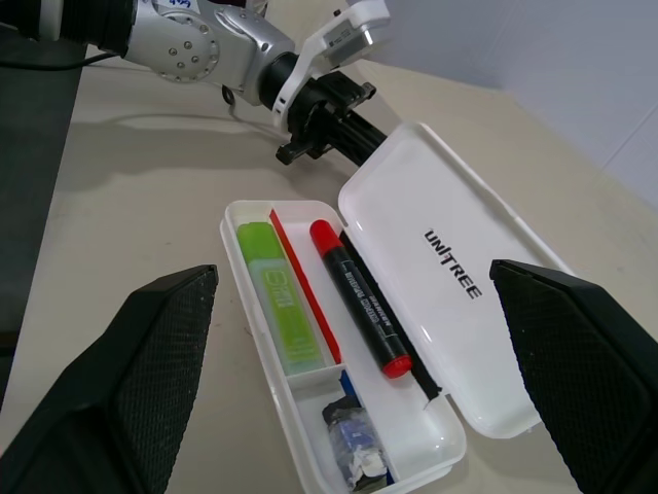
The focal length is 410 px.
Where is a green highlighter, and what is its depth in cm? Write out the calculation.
Position in the image: (270, 273)
Edges: (260, 304), (296, 291)
Span in the image = √((296 − 260)² + (304 − 291)²) = 38 px
True span ≈ 2.4 cm
Depth = focal length × true span / span in the image = 410 × 2.4 / 38 = 25.9 cm
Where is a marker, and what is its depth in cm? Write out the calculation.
Position in the image: (377, 329)
Edges: (347, 304), (371, 291)
Span in the image = √((371 − 347)² + (304 − 291)²) = 27 px
True span ≈ 1.7 cm
Depth = focal length × true span / span in the image = 410 × 1.7 / 27 = 25.8 cm
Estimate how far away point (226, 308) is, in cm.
23.7
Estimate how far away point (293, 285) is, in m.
0.253
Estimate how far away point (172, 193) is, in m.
0.294
